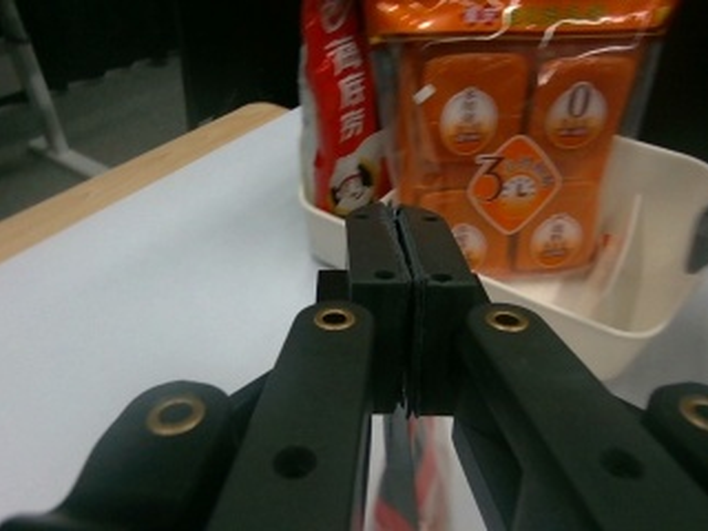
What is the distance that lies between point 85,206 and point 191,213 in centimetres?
9.6

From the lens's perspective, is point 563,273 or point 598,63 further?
point 563,273

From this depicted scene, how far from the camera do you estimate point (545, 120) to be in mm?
278

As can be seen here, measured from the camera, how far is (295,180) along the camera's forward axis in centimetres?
42.6

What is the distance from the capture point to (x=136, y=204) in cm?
38.4

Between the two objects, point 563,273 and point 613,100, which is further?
point 563,273

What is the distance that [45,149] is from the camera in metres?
1.664

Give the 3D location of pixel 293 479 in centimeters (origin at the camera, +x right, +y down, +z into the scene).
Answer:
(-0.7, 2.4, 5.5)

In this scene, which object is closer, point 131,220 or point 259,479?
point 259,479

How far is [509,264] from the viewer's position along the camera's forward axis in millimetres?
313

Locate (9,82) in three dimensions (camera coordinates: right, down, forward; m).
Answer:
(-1.060, -0.563, 1.485)

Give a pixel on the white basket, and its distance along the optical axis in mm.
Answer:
(667, 200), 307 mm

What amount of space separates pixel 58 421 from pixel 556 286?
0.306 m

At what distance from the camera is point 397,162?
11.39 inches

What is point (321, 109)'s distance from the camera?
265mm

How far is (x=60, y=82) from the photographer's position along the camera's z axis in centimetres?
203.3

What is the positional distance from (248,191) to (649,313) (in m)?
0.307

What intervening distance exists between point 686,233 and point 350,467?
30.9cm

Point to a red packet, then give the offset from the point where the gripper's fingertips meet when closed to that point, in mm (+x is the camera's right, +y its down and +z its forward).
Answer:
[339,100], offset (-14, -86, 157)
